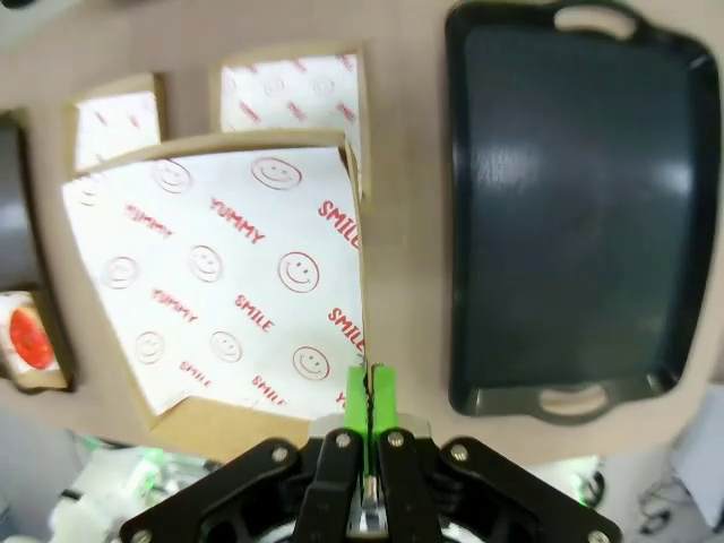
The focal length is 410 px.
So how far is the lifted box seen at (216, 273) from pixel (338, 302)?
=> Somewhere around 50 mm.
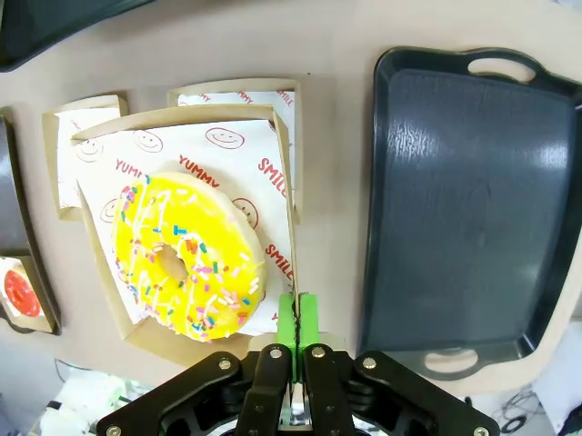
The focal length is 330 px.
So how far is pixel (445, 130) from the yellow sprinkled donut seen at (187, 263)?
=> Somewhere around 283 mm.
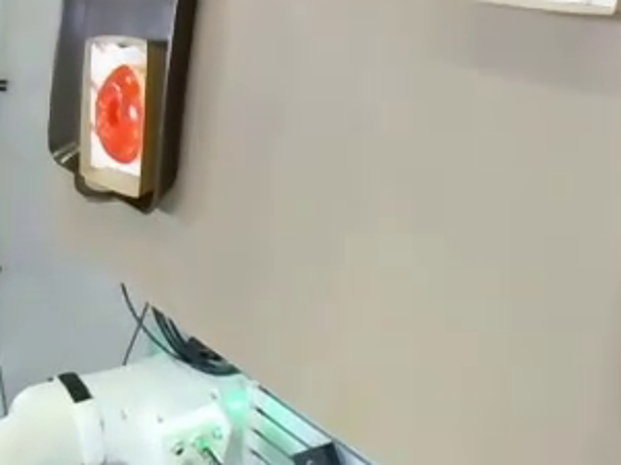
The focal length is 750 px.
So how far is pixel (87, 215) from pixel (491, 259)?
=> Somewhere around 564 mm.
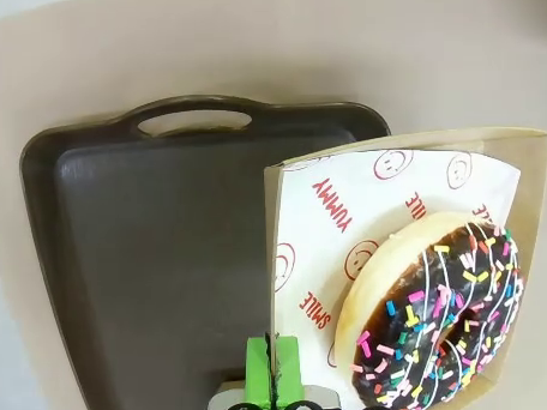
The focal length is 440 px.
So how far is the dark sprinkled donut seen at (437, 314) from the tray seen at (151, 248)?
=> Somewhere around 261 mm.
